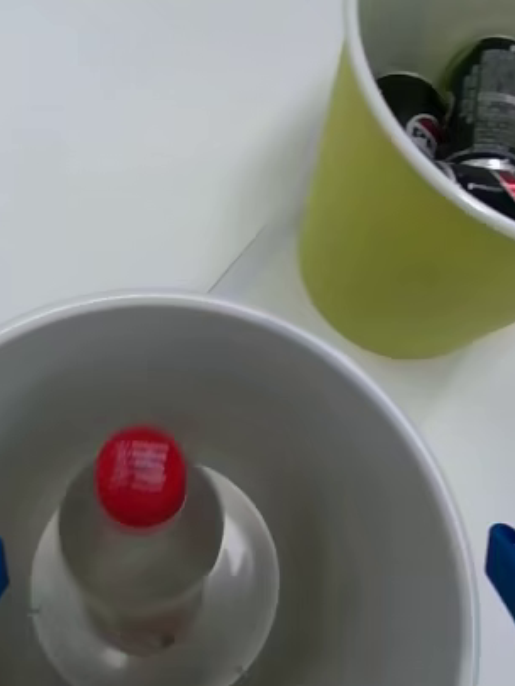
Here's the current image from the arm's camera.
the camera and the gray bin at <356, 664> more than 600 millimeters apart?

no

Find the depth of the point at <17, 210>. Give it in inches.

18.8

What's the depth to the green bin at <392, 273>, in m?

0.348

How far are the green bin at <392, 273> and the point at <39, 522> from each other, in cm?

24.1

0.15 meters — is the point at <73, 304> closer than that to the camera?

no

